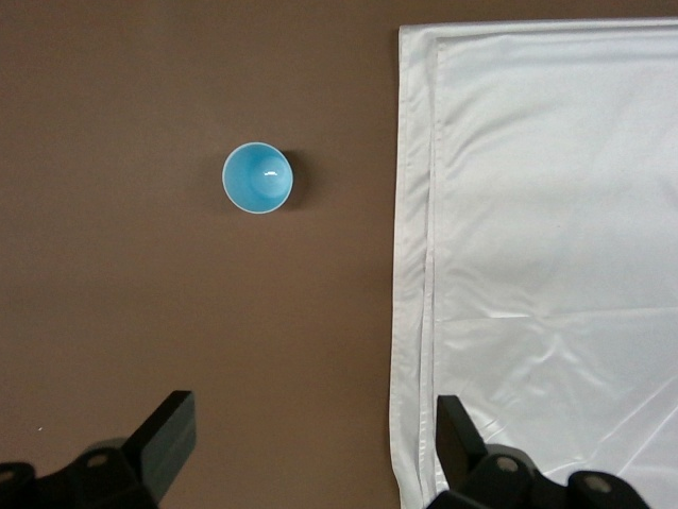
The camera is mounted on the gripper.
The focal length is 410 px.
The image puts the surface at (455, 255) at a depth of 53.9 cm.
The estimated depth of the surface at (62, 186) from the camera is 53.9 cm.
From the surface at (33, 278) to the surface at (121, 114) it is 26.0 cm.
